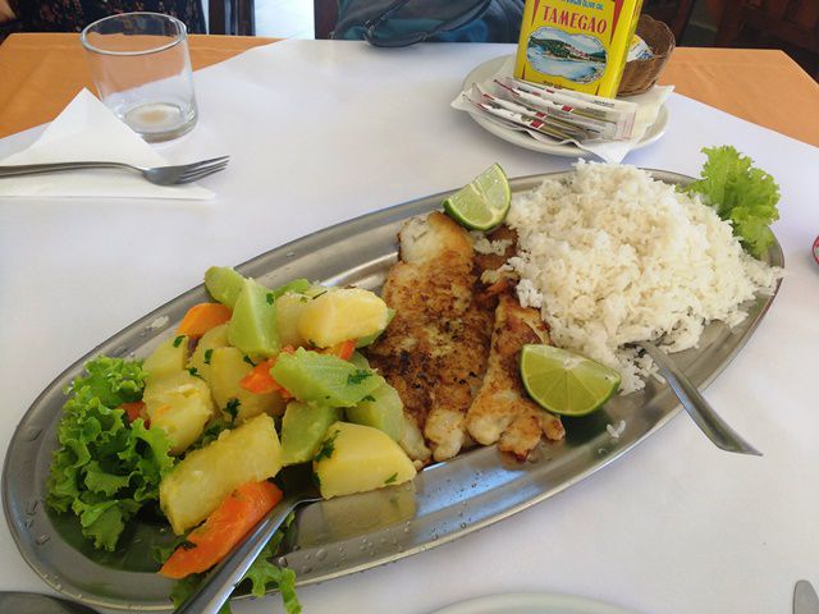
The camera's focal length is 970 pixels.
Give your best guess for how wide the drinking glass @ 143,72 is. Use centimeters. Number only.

7.9

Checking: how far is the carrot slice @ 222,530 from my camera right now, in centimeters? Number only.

47.3

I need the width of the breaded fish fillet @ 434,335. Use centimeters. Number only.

7.0

